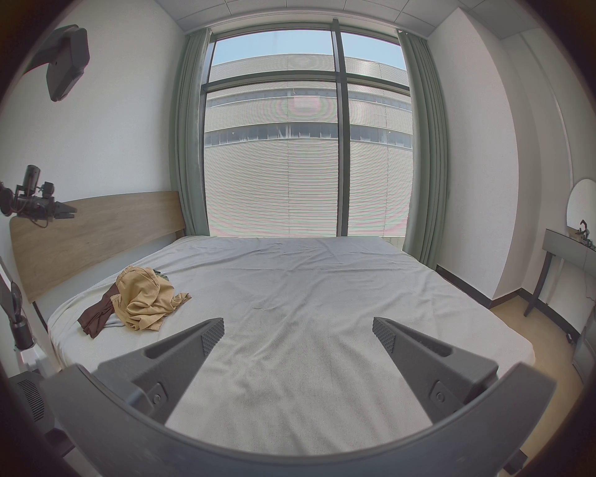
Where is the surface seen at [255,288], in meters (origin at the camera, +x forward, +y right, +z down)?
(0.649, -0.178, 0.210)

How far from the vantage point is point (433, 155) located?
1137 mm

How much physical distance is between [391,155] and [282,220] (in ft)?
4.123

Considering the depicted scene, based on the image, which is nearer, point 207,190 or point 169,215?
point 169,215

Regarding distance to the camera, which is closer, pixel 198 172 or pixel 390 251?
pixel 390 251

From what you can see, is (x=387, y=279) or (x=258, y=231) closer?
(x=387, y=279)

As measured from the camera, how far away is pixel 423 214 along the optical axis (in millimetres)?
1286

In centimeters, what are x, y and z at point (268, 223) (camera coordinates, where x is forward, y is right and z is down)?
(158.2, -29.4, -15.8)

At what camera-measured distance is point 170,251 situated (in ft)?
3.434

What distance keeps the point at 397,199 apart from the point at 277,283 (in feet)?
4.666

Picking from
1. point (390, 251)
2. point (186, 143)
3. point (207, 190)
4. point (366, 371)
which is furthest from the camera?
point (207, 190)

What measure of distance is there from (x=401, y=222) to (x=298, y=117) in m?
1.457

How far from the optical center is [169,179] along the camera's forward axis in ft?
4.279

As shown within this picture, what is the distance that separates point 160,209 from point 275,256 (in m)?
1.131

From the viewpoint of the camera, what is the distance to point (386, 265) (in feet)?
2.744

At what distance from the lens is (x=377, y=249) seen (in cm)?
110.8

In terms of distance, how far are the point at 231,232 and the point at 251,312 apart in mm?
1249

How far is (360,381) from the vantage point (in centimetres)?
26.4

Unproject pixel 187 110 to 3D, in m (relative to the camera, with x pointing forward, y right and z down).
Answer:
(1.093, -1.057, -1.234)

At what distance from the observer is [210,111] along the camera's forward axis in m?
1.298

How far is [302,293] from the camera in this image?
61.8 centimetres

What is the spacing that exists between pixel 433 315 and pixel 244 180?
1.680m

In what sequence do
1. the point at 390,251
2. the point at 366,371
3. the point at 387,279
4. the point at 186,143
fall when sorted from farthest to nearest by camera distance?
the point at 186,143, the point at 390,251, the point at 387,279, the point at 366,371
